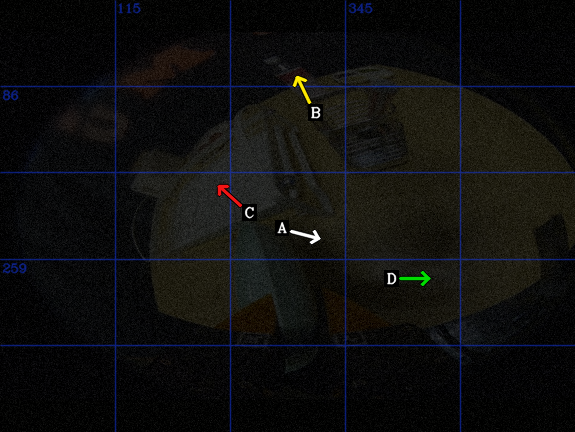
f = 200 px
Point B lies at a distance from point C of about thirteen inches.
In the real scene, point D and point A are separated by six inches, point to point.
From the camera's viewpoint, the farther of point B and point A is point B.
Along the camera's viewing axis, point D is six inches out.
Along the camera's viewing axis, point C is seventeen inches out.
